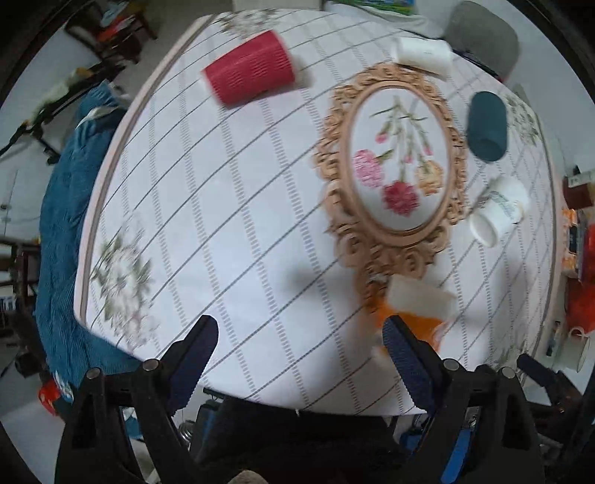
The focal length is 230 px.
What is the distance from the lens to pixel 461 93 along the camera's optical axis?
0.835ft

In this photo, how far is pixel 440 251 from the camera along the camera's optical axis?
0.245m

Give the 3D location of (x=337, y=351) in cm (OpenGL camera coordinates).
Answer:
(4.4, -11.2, -24.2)

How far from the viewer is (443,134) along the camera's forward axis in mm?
251

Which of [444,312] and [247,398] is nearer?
[444,312]

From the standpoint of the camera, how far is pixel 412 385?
0.074 meters

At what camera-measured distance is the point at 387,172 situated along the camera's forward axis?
250mm

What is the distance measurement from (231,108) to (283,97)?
2.83 inches

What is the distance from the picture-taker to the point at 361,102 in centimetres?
25.5

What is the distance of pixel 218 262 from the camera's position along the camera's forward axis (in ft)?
0.811

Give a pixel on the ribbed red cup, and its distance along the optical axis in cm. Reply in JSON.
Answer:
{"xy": [249, 73], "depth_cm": 20.1}

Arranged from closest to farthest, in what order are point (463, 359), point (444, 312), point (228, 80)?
point (444, 312) < point (228, 80) < point (463, 359)

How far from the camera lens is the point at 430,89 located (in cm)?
25.5

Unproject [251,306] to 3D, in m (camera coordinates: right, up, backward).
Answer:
(-0.053, -0.059, -0.245)

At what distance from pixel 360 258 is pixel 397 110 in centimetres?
21.8

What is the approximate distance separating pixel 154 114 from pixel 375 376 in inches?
19.35

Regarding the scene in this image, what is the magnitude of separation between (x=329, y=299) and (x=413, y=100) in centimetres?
31.1

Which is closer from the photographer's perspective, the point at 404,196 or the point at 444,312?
the point at 444,312
